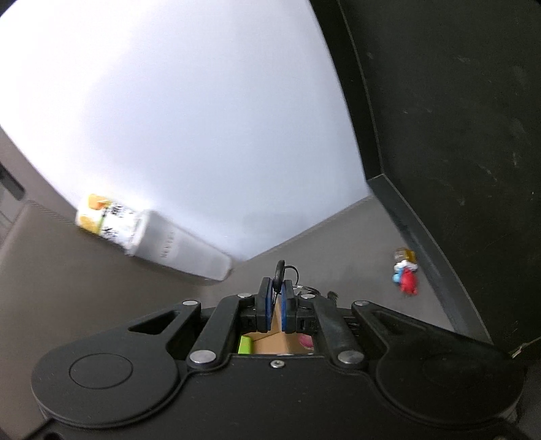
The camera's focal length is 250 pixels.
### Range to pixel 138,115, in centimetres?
About 27.9 cm.

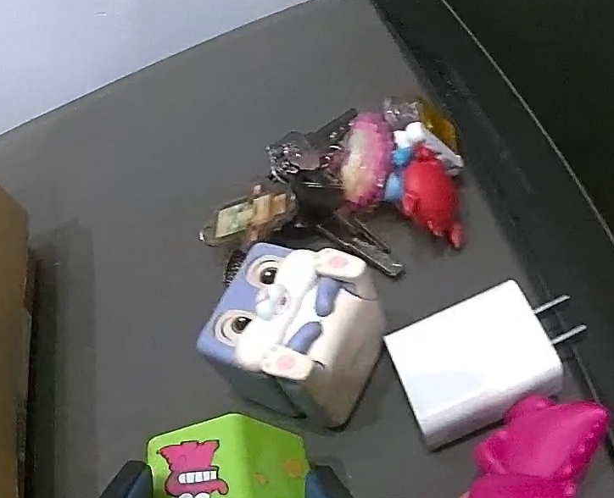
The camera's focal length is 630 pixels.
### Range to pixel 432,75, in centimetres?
About 28.2 cm.

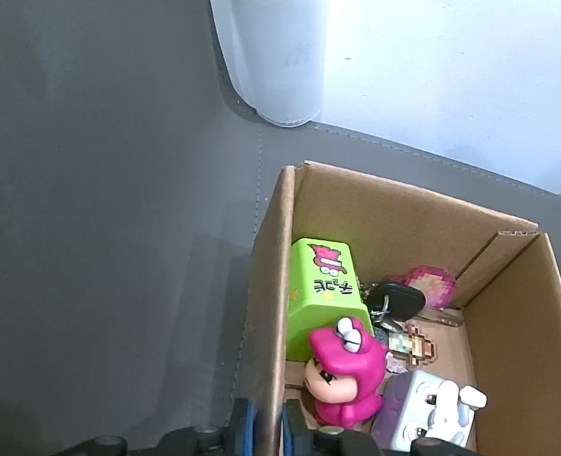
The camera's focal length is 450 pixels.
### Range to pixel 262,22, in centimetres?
About 28.3 cm.

